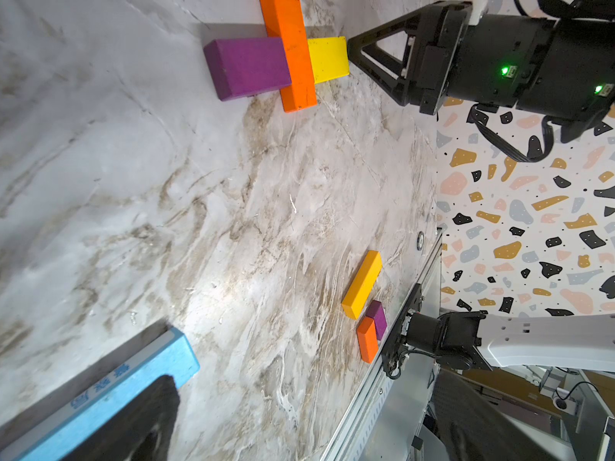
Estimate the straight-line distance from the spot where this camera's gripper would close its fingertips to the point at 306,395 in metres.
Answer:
0.227

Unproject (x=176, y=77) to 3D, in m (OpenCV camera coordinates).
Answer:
(-0.075, -0.082, 0.150)

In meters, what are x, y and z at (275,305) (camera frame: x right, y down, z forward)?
(-0.029, 0.064, 0.231)

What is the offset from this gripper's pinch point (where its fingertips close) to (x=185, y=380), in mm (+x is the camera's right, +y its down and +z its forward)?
(-74, 32, 61)

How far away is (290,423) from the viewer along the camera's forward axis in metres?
0.267

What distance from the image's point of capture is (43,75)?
0.358ft

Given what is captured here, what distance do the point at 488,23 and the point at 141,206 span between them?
27.4cm

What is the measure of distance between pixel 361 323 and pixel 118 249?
323 millimetres

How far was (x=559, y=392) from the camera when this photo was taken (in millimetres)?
756

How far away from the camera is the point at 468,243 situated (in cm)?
69.6

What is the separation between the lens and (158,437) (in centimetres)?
8.1

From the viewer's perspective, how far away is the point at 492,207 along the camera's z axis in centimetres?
63.0

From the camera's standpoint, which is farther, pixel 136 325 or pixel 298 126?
pixel 298 126

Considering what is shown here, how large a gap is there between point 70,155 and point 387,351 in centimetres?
48.3

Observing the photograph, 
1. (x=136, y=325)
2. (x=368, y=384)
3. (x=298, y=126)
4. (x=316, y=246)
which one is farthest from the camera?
(x=368, y=384)

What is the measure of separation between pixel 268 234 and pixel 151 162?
0.323 ft

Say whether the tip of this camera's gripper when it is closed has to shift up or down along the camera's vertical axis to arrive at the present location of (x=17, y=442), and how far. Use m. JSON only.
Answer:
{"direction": "down", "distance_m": 0.033}

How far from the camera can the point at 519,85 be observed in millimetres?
204

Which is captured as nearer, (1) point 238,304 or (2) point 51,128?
(2) point 51,128

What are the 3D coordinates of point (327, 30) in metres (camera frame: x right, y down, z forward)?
(0.019, -0.177, 0.252)

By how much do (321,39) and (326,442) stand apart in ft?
1.398

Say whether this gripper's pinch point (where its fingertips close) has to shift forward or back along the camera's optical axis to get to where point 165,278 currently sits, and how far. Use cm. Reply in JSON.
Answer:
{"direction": "forward", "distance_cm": 6.1}

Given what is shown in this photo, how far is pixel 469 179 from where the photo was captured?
2.066 feet

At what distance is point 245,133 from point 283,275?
11.7 cm

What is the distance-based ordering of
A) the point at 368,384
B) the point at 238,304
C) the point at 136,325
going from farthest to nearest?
the point at 368,384 → the point at 238,304 → the point at 136,325

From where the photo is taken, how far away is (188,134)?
0.519 ft

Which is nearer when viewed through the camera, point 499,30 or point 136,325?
point 136,325
